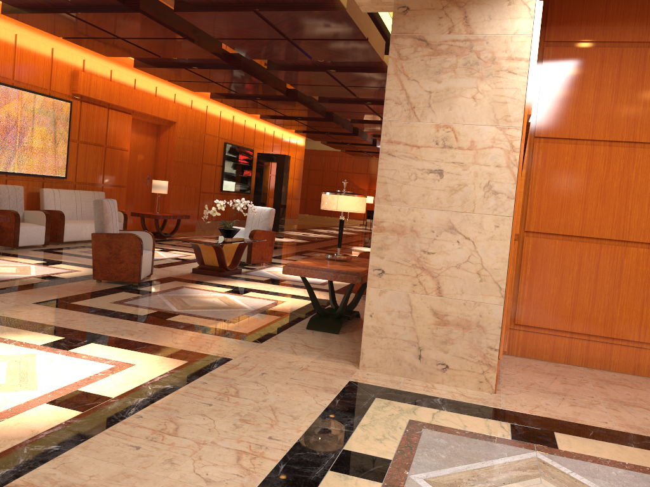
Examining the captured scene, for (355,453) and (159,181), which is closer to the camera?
(355,453)

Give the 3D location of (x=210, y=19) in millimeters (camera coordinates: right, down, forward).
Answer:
(-1413, -2490, 6936)

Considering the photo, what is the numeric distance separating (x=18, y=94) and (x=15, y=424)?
816 cm

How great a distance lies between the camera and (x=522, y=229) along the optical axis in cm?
480

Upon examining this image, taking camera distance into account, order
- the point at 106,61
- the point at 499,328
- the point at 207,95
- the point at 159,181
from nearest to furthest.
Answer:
the point at 499,328 → the point at 106,61 → the point at 159,181 → the point at 207,95

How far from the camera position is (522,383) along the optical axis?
4074mm

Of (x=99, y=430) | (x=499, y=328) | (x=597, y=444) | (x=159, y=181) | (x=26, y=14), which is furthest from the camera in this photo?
(x=159, y=181)

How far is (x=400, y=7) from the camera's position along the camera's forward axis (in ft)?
12.9

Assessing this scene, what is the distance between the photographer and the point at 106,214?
259 inches

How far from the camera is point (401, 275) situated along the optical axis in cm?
397

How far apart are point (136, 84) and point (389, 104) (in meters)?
9.80

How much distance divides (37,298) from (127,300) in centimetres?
82

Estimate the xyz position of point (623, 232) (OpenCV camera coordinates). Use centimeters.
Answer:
(242, 9, 456)

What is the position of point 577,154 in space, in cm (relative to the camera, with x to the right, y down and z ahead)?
(209, -55, 465)

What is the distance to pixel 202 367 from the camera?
3.79 m

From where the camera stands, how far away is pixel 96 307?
5.27 m

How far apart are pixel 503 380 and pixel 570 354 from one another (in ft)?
3.17

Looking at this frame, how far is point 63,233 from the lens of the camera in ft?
31.6

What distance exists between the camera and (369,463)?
8.57ft

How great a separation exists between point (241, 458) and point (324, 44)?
615cm

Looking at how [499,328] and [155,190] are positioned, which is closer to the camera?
[499,328]

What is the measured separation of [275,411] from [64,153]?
8.91 meters
